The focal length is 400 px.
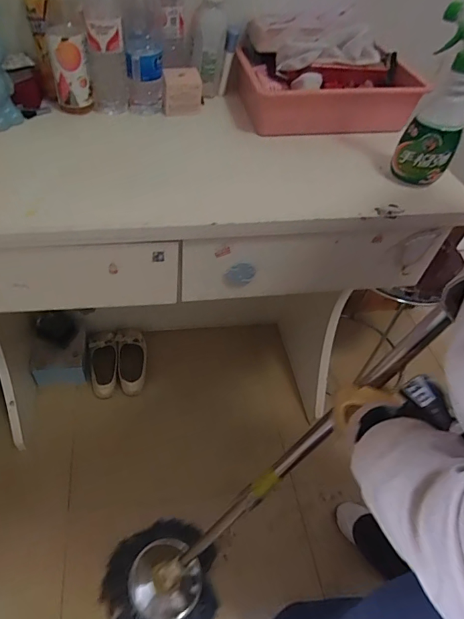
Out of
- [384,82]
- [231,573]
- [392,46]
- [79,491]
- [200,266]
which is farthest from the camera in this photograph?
[79,491]

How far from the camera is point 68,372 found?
3.781ft

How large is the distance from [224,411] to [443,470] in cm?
99.8

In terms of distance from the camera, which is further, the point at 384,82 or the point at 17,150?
the point at 384,82

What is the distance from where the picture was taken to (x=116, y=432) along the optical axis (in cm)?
118.6

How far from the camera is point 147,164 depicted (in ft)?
2.453

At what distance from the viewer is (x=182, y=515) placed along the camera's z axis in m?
1.122

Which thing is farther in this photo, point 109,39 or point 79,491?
point 79,491

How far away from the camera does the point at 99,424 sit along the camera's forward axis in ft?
3.859

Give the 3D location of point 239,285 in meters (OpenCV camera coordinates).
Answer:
(0.009, -0.038, 0.670)

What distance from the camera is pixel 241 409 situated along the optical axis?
4.143ft

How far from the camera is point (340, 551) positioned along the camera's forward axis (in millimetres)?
1070

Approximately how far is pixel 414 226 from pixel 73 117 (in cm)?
62.5

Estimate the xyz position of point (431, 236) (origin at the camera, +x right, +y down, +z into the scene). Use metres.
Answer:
(0.300, -0.111, 0.663)

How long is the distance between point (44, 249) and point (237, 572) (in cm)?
92.3

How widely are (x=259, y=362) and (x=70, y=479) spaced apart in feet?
2.196

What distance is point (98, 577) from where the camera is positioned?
3.337 ft

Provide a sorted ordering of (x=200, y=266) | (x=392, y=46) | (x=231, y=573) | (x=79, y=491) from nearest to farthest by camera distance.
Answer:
(x=200, y=266)
(x=392, y=46)
(x=231, y=573)
(x=79, y=491)

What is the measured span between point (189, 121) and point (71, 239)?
384 millimetres

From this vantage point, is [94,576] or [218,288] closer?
[218,288]

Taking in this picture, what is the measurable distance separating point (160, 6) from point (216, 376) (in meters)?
0.942

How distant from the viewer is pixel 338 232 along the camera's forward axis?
61.7 centimetres

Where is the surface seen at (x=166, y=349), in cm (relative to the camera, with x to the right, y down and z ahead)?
(-22.6, 13.6, 131.7)
